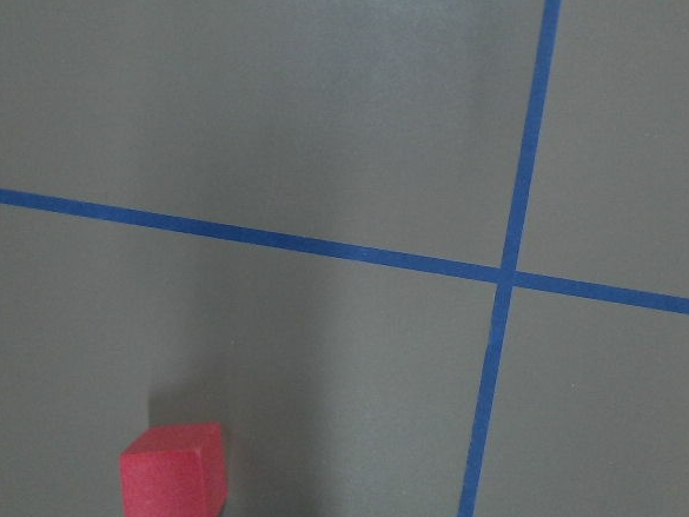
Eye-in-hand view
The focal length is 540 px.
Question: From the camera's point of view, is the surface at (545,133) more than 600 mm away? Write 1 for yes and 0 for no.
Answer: 0

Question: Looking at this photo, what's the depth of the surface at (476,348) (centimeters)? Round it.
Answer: 36 cm

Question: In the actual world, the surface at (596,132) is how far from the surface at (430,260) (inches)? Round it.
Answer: 5 in

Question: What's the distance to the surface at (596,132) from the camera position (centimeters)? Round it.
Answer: 35 cm

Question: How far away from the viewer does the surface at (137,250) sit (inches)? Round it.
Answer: 14 in

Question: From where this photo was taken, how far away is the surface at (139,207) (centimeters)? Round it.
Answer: 36 cm

